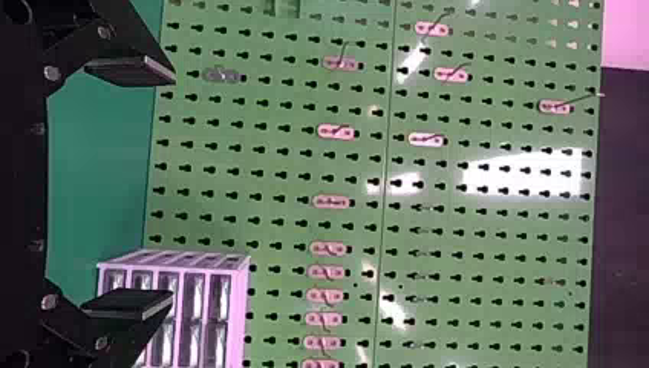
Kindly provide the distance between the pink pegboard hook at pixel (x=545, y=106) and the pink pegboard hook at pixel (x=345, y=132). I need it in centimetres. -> Approximately 46.0 cm.
